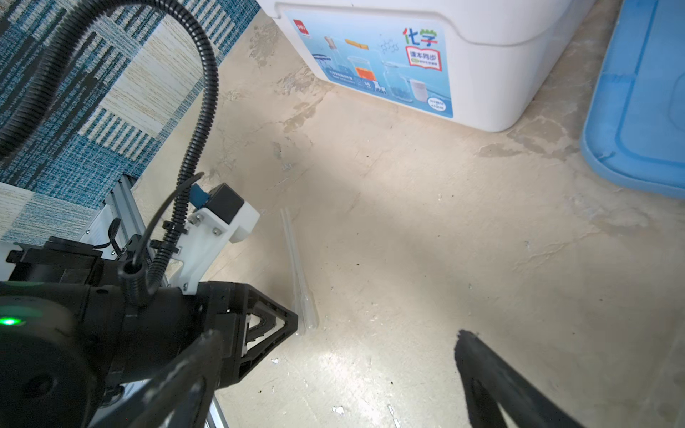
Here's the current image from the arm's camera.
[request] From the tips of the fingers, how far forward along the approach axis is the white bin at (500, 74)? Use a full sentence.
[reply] Along the tool axis, the white bin at (500, 74) sits beyond the tool tip by 0.115 m.
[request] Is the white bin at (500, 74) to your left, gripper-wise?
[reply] no
